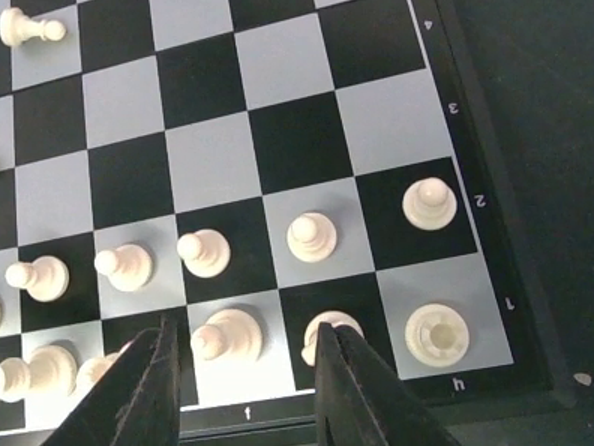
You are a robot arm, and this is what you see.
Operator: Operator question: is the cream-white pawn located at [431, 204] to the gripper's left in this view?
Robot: no
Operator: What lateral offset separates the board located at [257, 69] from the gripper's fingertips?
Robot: 0.2 inches to the right
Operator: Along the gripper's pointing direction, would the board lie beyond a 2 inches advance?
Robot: yes
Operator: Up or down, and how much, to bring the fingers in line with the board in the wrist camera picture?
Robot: 0.2 inches up
